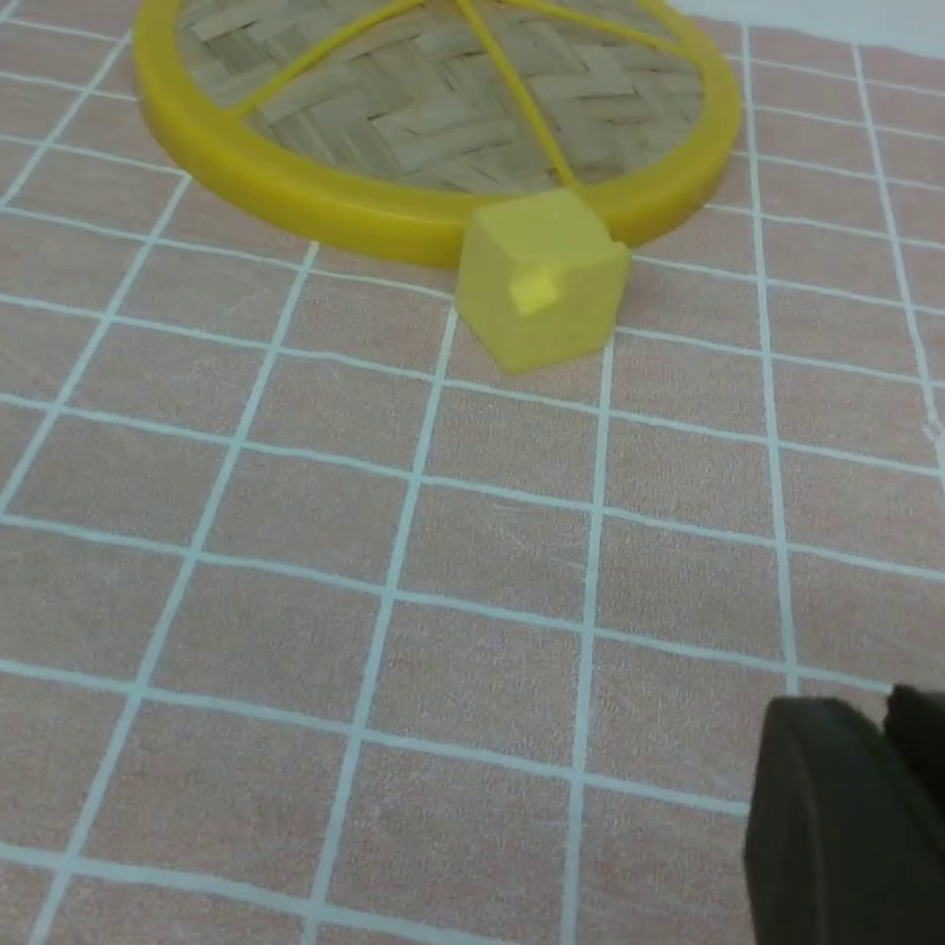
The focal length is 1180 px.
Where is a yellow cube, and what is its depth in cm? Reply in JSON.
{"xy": [545, 267], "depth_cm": 34.5}
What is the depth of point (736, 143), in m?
0.490
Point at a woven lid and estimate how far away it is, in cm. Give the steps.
Position in the image: (399, 113)
Endpoints: (209, 96), (701, 96)
Apparent size = 701 - 209 = 492 px
Real size ~ 19.0 cm
Depth = focal length * real size / apparent size = 1180 * 19.0 / 492 = 45.6 cm
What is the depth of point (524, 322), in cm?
35.5
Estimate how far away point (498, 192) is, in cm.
40.5
